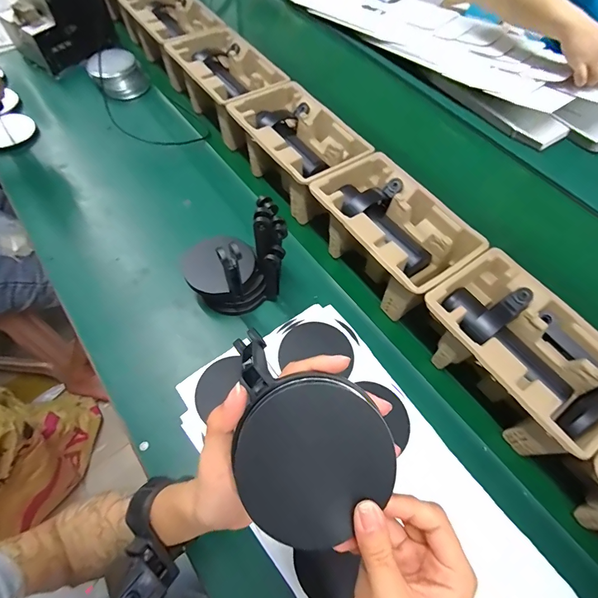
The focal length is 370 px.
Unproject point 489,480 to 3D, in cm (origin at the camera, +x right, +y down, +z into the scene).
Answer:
(23.3, 22.2, 45.1)

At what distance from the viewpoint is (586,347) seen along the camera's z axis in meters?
0.437

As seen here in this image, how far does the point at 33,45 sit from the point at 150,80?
0.760ft

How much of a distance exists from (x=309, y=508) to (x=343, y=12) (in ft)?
3.830

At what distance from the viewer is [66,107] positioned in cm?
75.8

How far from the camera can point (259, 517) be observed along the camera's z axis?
0.739 feet

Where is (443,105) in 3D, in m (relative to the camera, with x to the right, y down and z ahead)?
(0.346, -0.463, 0.881)

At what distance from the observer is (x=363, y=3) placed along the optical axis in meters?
0.994

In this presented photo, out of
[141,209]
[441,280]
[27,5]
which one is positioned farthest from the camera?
[27,5]

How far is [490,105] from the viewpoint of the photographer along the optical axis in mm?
808

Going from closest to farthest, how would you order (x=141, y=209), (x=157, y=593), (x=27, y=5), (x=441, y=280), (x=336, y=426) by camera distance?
(x=336, y=426)
(x=157, y=593)
(x=441, y=280)
(x=141, y=209)
(x=27, y=5)

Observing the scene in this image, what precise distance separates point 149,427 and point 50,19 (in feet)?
2.756

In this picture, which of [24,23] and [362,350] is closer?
[362,350]

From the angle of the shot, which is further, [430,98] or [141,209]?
[430,98]

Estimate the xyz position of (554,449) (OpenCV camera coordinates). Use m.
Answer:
(0.278, 0.163, 0.400)

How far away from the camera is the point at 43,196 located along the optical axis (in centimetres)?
62.2

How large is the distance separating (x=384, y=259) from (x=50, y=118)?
28.32 inches

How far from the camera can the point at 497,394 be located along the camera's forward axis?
0.480 metres

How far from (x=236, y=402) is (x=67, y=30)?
929 millimetres

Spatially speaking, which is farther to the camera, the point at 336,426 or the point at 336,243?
the point at 336,243

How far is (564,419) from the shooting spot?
42.1 centimetres

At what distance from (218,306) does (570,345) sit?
0.450 meters

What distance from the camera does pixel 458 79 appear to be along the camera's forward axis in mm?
799
